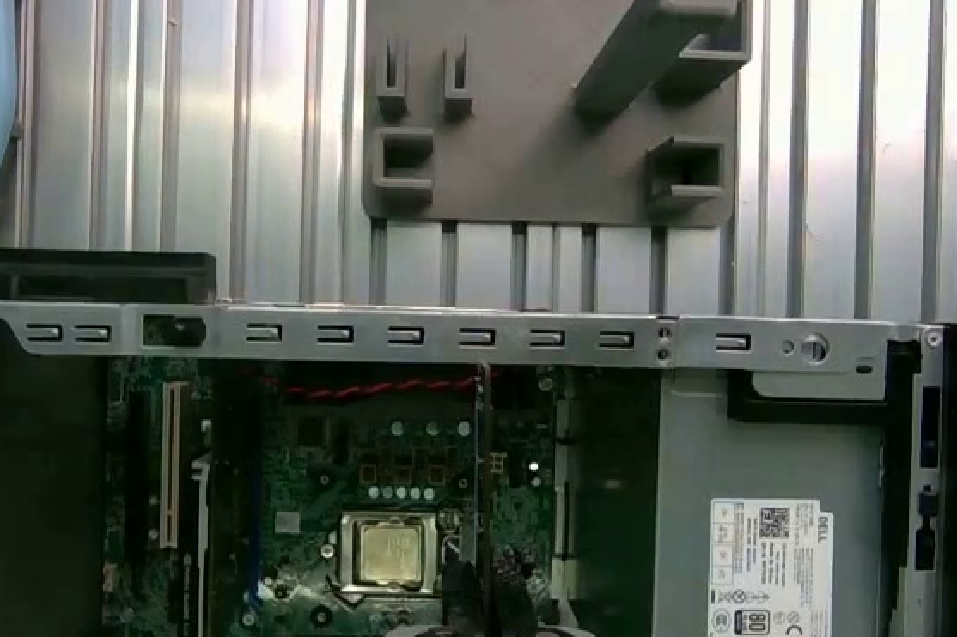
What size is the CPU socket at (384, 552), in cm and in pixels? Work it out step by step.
Physical span ~ 5.3 cm
Edge pixels: (341, 552), (438, 552)
Span in the image = 438 - 341 = 97 px
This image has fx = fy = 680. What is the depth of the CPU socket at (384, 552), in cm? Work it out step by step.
Distance = focal length * physical span / span in the image = 680 * 5.3 / 97 = 37.2 cm
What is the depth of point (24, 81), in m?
0.376
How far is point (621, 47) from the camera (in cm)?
29.0
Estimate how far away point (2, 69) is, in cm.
34.2
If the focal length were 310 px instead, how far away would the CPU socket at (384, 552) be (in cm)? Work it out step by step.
Distance = focal length * physical span / span in the image = 310 * 5.3 / 97 = 16.9 cm
